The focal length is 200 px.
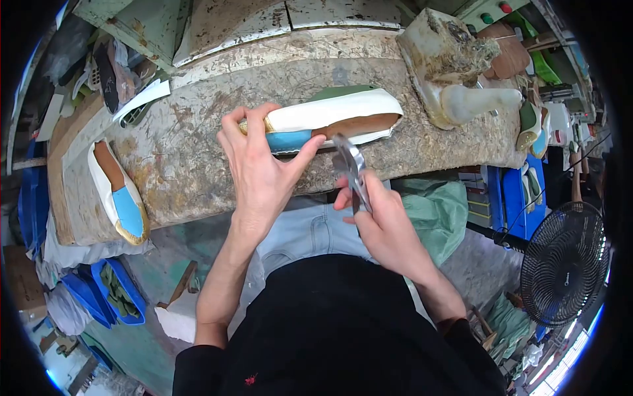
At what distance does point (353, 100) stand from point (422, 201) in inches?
27.64

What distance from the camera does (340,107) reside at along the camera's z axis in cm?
22.5

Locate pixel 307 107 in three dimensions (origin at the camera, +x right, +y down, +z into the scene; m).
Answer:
(-0.002, -0.109, 0.225)

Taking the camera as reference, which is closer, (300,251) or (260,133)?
(260,133)

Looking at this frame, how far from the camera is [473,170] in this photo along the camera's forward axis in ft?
2.975

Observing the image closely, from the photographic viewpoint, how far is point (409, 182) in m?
0.807

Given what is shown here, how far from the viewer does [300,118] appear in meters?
0.225

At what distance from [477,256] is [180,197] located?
6.300ft

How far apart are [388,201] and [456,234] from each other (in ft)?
2.762

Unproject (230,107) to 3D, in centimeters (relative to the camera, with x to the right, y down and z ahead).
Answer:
(-12.9, -15.1, 28.9)

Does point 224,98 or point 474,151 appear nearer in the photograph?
point 224,98

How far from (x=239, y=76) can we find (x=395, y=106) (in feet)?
0.827

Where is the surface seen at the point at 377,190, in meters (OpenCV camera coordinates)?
(0.078, -0.010, 0.222)

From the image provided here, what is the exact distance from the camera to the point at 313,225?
0.498 metres

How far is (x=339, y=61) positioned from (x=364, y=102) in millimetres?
127

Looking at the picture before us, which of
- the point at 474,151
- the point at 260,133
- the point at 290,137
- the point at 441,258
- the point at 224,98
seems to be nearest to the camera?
the point at 260,133

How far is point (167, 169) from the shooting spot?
0.970 feet

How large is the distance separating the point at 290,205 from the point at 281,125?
0.305 meters

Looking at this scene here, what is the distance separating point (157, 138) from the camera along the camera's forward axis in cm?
28.4

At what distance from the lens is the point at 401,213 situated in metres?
0.218

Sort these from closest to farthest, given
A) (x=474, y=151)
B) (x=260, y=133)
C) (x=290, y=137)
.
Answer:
(x=260, y=133) → (x=290, y=137) → (x=474, y=151)

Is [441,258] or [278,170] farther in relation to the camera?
[441,258]

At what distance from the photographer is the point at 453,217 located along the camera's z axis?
0.710 meters
